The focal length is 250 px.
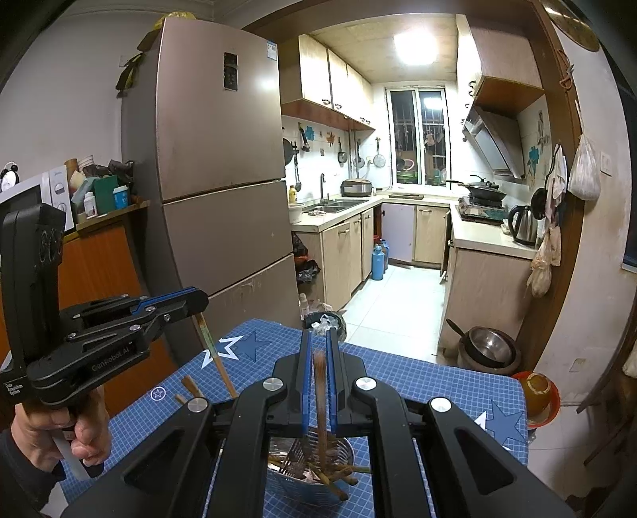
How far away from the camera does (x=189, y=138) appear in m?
0.606

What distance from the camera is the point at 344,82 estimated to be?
70.25 inches

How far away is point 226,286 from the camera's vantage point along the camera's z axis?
84.9 centimetres

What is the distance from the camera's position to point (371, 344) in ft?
5.339

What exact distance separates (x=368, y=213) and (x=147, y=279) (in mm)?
1918

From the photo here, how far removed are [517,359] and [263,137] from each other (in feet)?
5.136

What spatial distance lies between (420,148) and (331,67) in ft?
5.276

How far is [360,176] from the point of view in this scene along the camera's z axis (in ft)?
9.843

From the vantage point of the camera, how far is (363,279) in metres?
2.325

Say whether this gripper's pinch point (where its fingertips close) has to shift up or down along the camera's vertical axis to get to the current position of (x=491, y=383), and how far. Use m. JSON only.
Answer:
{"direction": "down", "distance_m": 0.205}

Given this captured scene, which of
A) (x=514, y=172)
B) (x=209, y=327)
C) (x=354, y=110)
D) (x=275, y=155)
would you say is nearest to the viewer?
(x=209, y=327)

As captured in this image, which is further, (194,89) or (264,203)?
(264,203)

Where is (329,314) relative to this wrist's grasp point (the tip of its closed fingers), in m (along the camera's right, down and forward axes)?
(0.070, 0.241, 1.424)

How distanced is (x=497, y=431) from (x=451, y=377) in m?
0.171

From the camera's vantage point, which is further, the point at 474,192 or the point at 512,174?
the point at 474,192

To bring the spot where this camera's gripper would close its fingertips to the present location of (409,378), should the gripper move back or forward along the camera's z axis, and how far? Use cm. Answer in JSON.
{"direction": "forward", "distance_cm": 32.9}

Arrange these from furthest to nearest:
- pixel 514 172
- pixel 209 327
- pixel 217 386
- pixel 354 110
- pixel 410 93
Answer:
pixel 410 93, pixel 354 110, pixel 514 172, pixel 209 327, pixel 217 386

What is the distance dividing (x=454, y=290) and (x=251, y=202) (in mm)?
1107

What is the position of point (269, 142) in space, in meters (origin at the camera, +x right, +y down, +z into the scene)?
(-0.197, -0.523, 0.886)

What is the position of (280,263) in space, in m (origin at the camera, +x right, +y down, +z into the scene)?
(-0.165, -0.033, 1.087)

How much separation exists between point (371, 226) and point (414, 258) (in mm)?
733

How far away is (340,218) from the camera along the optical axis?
1727mm

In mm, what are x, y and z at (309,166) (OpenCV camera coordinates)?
(-78, -1015, 2235)

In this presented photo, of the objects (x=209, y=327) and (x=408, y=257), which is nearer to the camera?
(x=209, y=327)

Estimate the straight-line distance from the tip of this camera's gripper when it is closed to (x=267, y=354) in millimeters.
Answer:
490

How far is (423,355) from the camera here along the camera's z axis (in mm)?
1450

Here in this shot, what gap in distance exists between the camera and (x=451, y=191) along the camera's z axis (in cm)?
260.8
